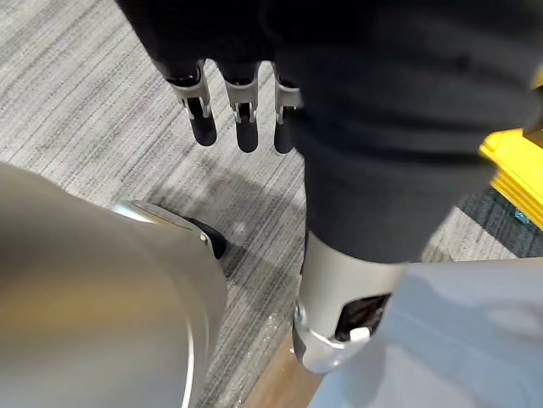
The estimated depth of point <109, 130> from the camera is 53 cm.
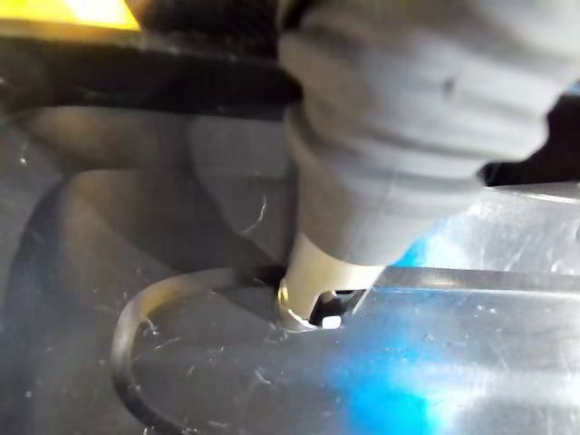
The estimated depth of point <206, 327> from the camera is 11 cm.
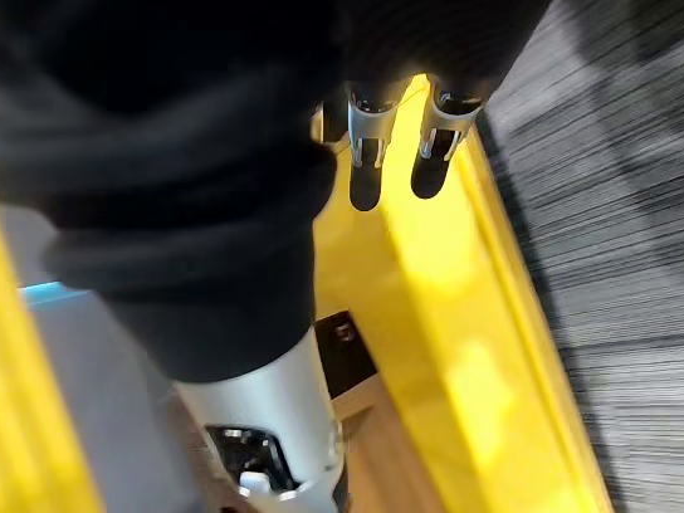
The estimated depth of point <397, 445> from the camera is 56 cm.
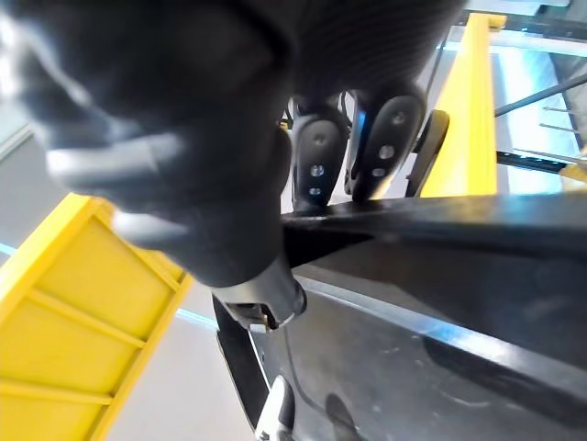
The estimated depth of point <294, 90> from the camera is 7 cm.
